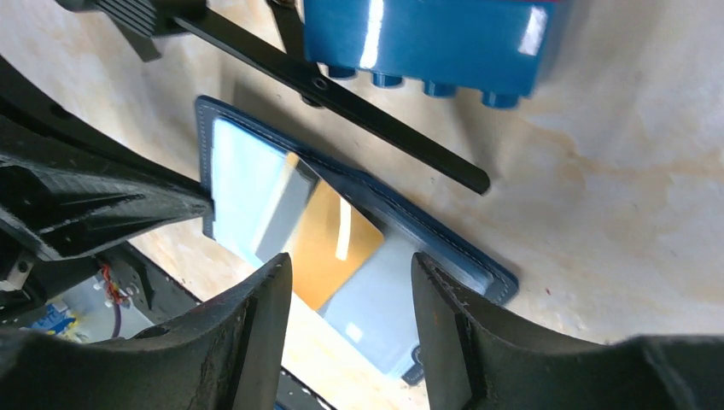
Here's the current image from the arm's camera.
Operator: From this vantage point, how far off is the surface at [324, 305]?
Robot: Its depth is about 198 mm.
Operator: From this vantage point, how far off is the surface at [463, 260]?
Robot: Its depth is about 142 mm.
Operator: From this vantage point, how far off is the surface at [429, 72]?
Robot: Its depth is about 90 mm.
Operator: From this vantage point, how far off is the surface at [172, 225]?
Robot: Its depth is about 294 mm.
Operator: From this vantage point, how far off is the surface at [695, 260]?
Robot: Its depth is about 105 mm.
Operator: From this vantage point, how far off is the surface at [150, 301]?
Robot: Its depth is about 400 mm.
